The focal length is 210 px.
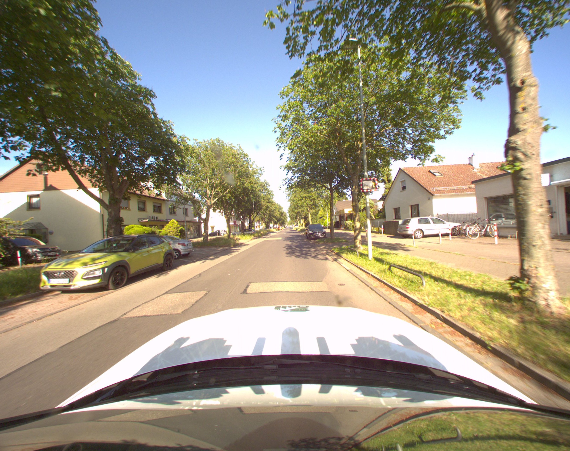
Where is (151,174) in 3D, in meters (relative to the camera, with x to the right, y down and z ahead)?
(-8.23, -2.92, 12.81)

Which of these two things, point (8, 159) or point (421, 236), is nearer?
point (8, 159)

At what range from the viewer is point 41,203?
19149 millimetres

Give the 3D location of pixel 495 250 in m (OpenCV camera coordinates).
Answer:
(7.73, 0.99, 7.97)

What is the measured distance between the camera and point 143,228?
2227 cm

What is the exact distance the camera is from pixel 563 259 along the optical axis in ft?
19.9

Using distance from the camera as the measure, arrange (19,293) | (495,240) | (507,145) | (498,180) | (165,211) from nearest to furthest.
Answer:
(507,145) < (19,293) < (495,240) < (498,180) < (165,211)

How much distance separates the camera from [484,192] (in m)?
12.9

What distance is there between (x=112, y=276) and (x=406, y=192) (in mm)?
23025

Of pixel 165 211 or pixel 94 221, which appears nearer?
pixel 94 221

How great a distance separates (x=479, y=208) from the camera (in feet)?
43.6

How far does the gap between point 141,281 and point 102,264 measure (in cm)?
131

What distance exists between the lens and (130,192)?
11601mm

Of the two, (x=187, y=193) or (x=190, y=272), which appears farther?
(x=187, y=193)

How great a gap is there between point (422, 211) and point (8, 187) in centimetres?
3676

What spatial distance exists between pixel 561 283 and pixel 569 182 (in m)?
8.28

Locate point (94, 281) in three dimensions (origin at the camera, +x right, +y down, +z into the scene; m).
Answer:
(-5.32, 1.54, 5.84)

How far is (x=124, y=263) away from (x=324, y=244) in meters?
12.2

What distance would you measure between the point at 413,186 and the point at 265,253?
628 inches

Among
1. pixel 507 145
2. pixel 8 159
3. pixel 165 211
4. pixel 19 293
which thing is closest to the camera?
pixel 507 145

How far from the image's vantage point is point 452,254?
26.3 ft

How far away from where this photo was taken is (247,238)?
2774cm

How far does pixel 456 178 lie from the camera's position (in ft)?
61.7
